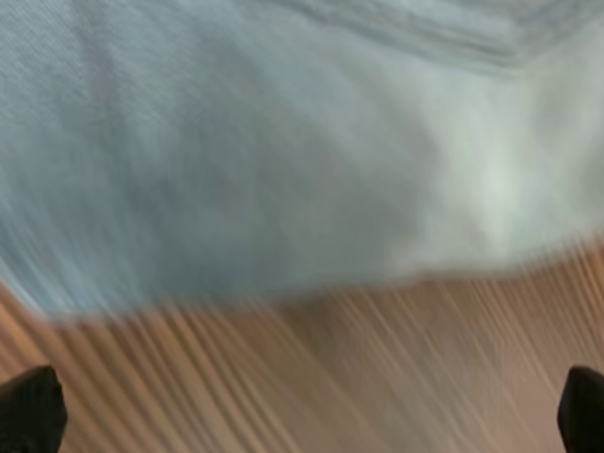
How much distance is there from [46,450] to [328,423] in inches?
4.73

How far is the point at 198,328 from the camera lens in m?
0.172

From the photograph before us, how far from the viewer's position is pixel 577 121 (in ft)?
0.549

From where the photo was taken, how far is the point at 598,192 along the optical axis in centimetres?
17.8

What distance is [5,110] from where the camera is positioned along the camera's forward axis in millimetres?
140

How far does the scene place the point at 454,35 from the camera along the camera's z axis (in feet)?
0.496

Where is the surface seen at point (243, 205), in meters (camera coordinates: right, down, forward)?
(-0.018, -0.007, 0.159)

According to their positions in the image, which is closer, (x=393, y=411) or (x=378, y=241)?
(x=378, y=241)

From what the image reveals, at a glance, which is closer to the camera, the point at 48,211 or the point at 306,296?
the point at 48,211

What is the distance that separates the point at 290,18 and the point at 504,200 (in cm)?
9.3

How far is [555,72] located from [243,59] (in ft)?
0.325

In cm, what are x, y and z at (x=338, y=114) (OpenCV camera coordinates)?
(1.1, -3.4, 15.4)

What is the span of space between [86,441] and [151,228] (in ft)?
0.267

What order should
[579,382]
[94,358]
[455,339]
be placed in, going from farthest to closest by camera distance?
[455,339] → [94,358] → [579,382]

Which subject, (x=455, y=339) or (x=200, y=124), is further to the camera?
(x=455, y=339)

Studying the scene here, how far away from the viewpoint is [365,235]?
0.169 metres

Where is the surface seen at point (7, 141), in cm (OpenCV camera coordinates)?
(-8.1, -2.3, 14.3)

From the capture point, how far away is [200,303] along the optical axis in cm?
16.9

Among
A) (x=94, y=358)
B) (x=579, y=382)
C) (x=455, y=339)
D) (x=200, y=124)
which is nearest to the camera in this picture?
(x=579, y=382)

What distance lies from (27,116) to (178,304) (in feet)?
0.232

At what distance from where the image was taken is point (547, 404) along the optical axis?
20.8 centimetres

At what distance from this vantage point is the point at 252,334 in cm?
17.5
